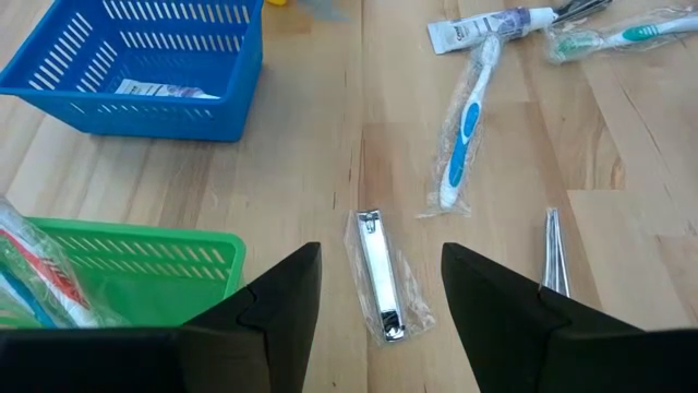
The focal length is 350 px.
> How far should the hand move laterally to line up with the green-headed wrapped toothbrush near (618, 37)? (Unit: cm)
Right: 21.5 cm
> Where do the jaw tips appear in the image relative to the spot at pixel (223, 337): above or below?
Above
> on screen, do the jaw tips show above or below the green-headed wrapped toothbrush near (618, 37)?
Below
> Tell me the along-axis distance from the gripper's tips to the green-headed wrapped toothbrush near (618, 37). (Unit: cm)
22.9 cm
